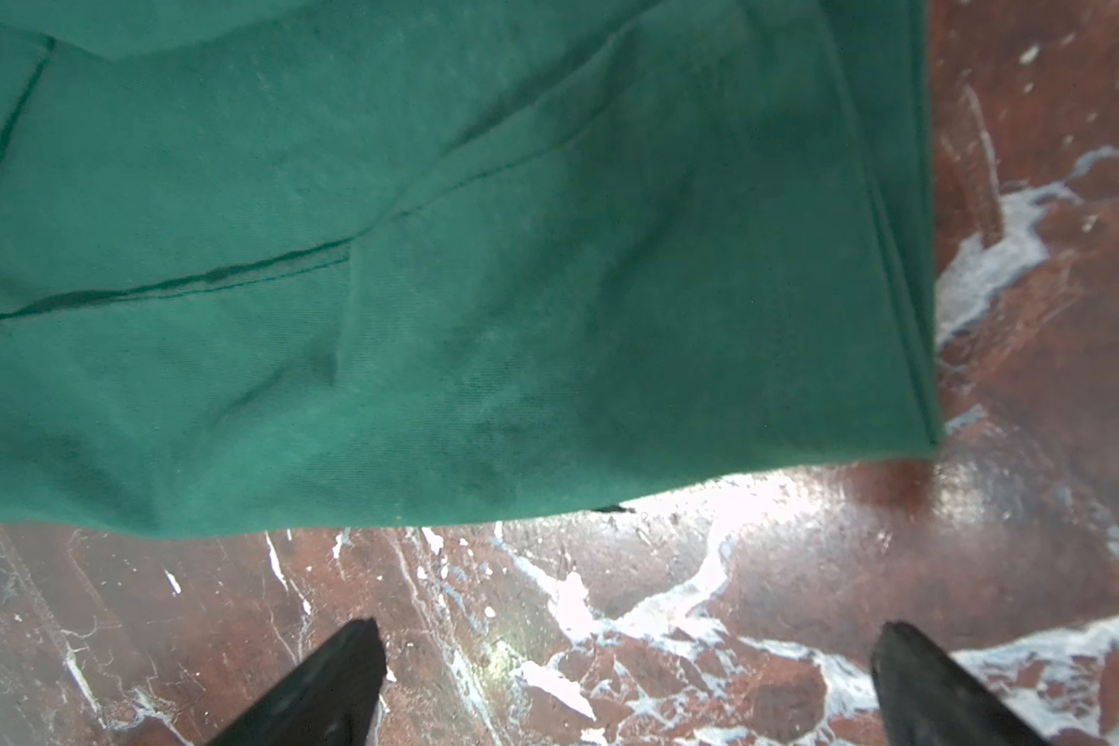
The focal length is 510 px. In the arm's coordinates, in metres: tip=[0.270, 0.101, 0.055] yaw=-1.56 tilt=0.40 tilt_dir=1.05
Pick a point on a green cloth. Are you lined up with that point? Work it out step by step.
Green cloth: at (416, 213)
Where the gripper would land: (676, 506)
Gap right in the image ≈ -0.060 m
Gap up in the image ≈ 0.071 m
Image right, in the arm's axes = (cos(yaw), sin(yaw)) = (cos(-1.56), sin(-1.56)) = (0.011, -1.000)
Image up, in the arm's axes = (-sin(yaw), cos(yaw)) = (1.000, 0.011)
Move = gap right * image right + gap up * image up = -0.060 * (0.011, -1.000) + 0.071 * (1.000, 0.011) = (0.070, 0.061) m
New position = tip + move = (0.270, 0.101) + (0.070, 0.061) = (0.340, 0.162) m
Length of the move = sqrt(0.070^2 + 0.061^2) = 0.093 m
Lined up (within 0.02 m)? 0.093 >= 0.02, so no
